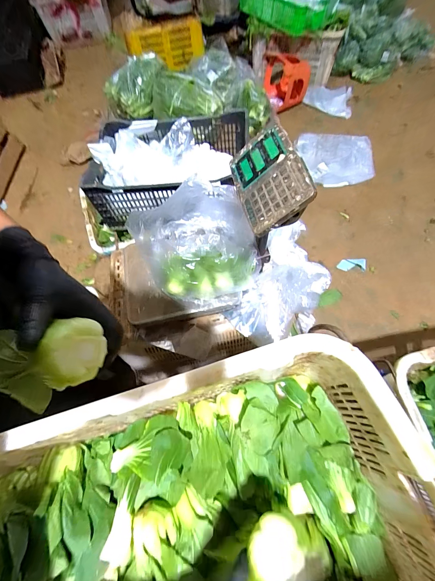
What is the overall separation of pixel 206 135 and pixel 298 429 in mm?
1336

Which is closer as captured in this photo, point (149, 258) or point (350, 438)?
point (350, 438)

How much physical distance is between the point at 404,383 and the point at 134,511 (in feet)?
2.150

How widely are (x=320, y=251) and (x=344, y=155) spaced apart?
3.388 feet

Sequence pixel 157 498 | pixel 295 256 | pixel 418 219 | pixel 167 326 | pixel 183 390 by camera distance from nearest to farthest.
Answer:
pixel 183 390 < pixel 157 498 < pixel 167 326 < pixel 295 256 < pixel 418 219

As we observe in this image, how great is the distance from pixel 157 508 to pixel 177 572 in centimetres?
7.7

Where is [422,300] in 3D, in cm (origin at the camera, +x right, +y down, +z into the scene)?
(108.8, 5.3, 140.4)

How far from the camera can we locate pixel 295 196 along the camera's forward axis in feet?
1.713

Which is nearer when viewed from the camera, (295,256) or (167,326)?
(167,326)

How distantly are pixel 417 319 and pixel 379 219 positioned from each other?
2.275 ft

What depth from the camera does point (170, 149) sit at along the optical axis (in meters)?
1.185

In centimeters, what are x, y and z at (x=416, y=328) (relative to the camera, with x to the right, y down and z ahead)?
(99.3, 19.1, 131.7)

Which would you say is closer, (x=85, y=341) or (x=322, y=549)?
(x=85, y=341)

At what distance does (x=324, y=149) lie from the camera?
2.098 m

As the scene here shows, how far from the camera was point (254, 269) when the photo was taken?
818mm

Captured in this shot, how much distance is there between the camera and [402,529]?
0.369 m

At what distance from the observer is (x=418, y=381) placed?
2.942ft

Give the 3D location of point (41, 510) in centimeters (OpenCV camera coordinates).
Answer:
(-24.4, 30.4, 36.7)

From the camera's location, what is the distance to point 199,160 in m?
1.203

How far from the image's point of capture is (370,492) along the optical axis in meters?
0.422

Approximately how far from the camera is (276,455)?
1.358 ft

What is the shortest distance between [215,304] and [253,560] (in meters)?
0.545

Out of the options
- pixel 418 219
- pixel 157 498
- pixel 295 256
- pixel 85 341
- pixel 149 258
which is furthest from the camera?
pixel 418 219
